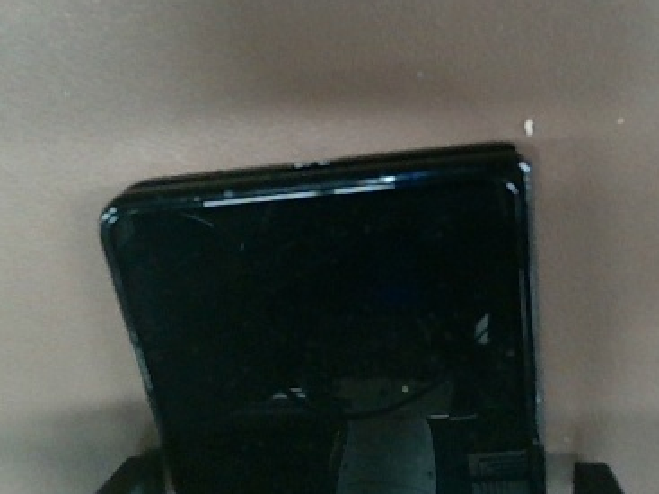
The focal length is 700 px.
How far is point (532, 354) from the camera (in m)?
0.125
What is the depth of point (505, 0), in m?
0.110
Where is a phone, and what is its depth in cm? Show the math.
Location: (331, 313)
Edge pixels: (155, 415), (539, 396)
Size in the image = √((539 - 155)² + (415 - 396)²) = 384 px
True size ≈ 7.1 cm
Depth = focal length × true size / size in the image = 700 × 7.1 / 384 = 12.9 cm
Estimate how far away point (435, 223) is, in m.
0.115
